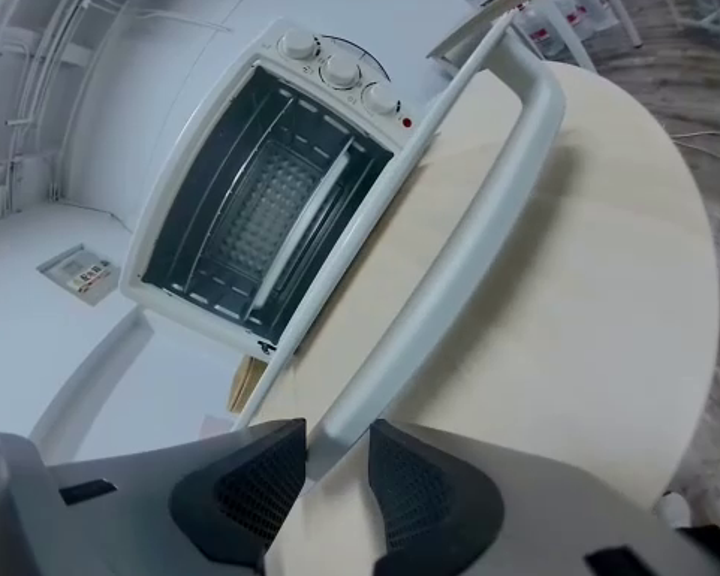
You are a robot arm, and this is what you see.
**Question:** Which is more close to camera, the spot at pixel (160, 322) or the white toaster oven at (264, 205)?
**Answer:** white toaster oven at (264, 205)

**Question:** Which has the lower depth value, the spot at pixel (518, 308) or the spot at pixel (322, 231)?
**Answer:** spot at pixel (518, 308)

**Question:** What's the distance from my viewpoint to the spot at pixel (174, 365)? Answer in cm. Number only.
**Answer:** 100.9

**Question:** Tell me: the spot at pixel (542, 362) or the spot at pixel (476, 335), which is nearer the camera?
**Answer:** spot at pixel (542, 362)

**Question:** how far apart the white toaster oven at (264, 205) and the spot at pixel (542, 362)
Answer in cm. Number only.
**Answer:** 51.1

